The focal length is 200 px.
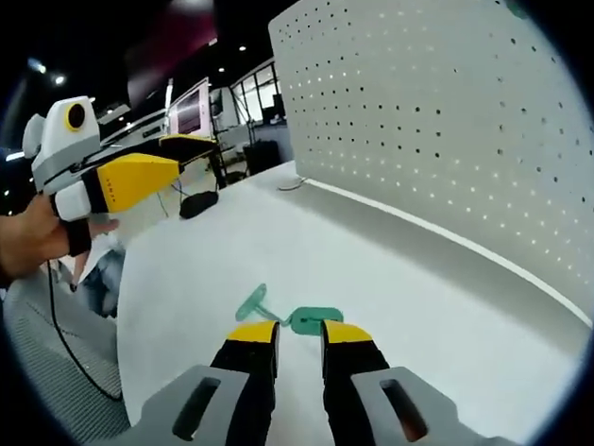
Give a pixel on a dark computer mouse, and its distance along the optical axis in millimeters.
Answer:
(198, 203), 401 millimeters

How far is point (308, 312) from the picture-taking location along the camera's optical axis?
0.162 m

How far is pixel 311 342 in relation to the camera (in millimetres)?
144

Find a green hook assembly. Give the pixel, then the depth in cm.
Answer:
(295, 318), 16.1 cm

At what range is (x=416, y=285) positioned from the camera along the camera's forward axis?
16.6cm

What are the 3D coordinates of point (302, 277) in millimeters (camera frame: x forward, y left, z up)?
(209, -6, -58)

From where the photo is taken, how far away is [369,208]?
297 mm

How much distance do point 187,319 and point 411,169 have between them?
32.0 cm

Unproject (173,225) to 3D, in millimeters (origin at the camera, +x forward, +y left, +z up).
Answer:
(384, 275, -3)

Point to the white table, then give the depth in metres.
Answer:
(391, 279), 0.181 metres

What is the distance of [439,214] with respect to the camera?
0.685 feet

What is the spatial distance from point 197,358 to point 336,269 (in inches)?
6.72

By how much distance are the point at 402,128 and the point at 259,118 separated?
18.145 feet

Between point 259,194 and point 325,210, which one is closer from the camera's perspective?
point 325,210

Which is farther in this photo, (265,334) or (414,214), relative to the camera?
(414,214)

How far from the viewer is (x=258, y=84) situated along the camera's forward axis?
4.482 m

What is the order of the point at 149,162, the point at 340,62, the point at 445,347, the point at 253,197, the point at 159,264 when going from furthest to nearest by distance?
the point at 253,197 → the point at 159,264 → the point at 340,62 → the point at 445,347 → the point at 149,162

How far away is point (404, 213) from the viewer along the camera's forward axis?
0.844 ft

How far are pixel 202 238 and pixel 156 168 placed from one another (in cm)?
25.9

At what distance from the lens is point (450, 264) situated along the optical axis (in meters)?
0.173
